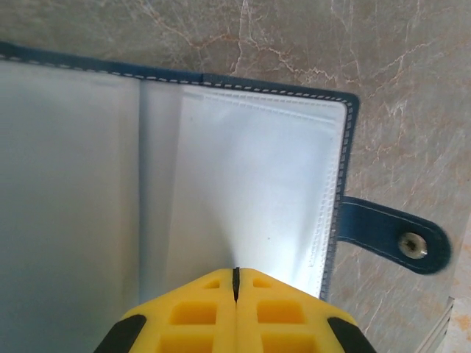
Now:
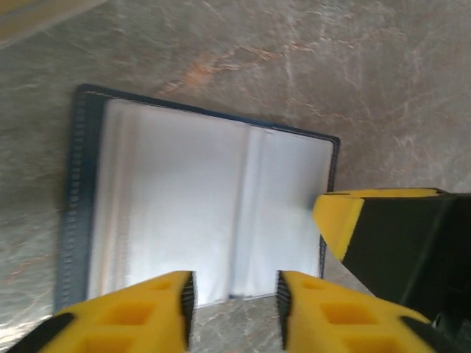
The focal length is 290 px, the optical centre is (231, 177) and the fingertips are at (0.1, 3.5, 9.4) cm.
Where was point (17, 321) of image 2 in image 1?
out of view
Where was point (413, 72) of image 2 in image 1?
[413, 11]
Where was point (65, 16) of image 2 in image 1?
out of view
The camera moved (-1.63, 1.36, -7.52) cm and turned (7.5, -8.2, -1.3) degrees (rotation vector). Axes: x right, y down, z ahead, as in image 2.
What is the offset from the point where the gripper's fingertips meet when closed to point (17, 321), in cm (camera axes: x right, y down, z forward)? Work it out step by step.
Same point in image 1: out of view, so can't triangulate
Estimated depth ≈ 11.9 cm
Right of the camera = (x - centre x) × depth / focal length = (17 - 231) × 11.9 / 290 = -8.8 cm
Down from the camera = (y - centre y) × depth / focal length = (321 - 177) × 11.9 / 290 = 5.9 cm
From the fingertips = (right, down, depth) - fingertips = (-8.8, 5.9, 11.9) - (0.1, 3.5, 9.4) = (-8.9, 2.4, 2.5) cm
If I closed now, would that point be between the fingertips? no
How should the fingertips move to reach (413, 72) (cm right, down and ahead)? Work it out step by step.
Same point in image 1: (413, 11)
Lens distortion: small
With the camera's turn undone = (413, 11) rotated by (-7.5, 8.2, 1.3) degrees = (466, 49)
Shift in x = 466 - 413 = 53 px
Pixels from centre = 466 - 231 = 235 px
Depth = (focal length × move right - pixels from centre × move ahead) / shift = (290 × (-1.63) - 235 × (-7.52)) / 53 = (-472.7 - (-1767.2)) / 53 = 1294.5 / 53 = 24.4 cm
Right of the camera ≈ 15.4 cm
Down from the camera ≈ -9.0 cm
From the fingertips = (right, down, depth) - fingertips = (15.4, -9.0, 24.4) - (0.1, 3.5, 9.4) = (15.3, -12.5, 15.0) cm
If I closed now, would that point be between the fingertips? no
